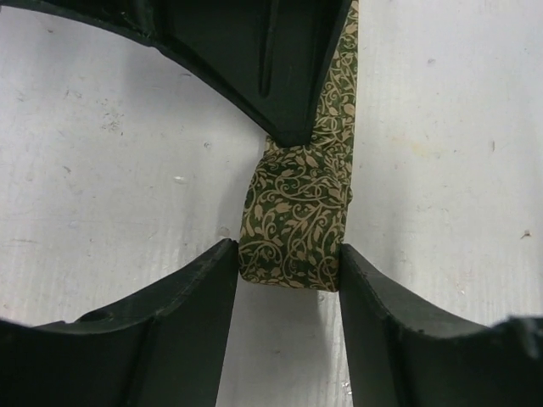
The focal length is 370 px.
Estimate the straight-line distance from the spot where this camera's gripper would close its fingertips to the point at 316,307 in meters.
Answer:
0.04

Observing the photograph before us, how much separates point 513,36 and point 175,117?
198 mm

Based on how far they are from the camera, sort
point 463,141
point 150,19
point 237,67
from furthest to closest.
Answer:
point 463,141, point 237,67, point 150,19

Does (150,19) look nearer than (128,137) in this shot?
Yes

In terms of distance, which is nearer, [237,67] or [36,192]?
[237,67]

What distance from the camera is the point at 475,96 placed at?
0.642ft

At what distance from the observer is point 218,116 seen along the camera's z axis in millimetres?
184

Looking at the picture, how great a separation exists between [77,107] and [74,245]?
66 mm

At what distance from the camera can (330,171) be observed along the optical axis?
6.04 inches

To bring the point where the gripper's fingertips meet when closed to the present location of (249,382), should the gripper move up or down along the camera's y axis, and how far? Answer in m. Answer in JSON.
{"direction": "down", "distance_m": 0.061}

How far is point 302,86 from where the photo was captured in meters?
0.14

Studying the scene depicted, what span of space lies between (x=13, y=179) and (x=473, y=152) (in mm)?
226

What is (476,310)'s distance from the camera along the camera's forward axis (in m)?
0.17

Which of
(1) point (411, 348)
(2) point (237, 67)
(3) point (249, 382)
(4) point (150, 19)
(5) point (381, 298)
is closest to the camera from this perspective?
(1) point (411, 348)

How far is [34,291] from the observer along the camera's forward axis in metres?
0.17

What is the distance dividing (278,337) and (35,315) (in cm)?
10.5

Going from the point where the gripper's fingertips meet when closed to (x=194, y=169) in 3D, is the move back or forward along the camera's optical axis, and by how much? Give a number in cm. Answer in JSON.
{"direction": "forward", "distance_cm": 3.0}

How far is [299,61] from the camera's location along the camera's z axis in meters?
0.14

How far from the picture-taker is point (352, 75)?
18.1 cm

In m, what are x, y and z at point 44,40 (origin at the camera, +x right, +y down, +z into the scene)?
(-0.110, -0.080, 0.187)

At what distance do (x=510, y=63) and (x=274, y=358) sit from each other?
0.678 feet

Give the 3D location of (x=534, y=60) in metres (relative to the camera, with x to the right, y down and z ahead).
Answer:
(0.153, -0.084, 0.203)

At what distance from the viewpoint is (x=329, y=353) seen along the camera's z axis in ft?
0.55

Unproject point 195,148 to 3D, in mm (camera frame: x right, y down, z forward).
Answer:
(-36, -26, 181)

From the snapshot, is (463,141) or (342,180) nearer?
(342,180)

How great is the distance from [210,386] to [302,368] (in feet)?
0.22

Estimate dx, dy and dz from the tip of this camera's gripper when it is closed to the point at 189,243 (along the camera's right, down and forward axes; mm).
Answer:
(-43, 0, 23)
